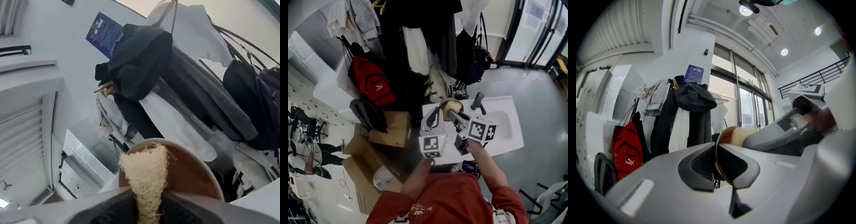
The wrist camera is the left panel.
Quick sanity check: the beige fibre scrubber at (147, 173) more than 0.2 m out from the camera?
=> No
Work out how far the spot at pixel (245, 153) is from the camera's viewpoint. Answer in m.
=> About 0.597 m
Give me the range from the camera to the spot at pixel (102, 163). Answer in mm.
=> About 1047 mm
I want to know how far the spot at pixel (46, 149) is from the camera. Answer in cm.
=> About 240.5 cm
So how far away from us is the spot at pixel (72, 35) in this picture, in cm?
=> About 120.3 cm
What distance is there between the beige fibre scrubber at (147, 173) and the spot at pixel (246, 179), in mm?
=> About 886 mm
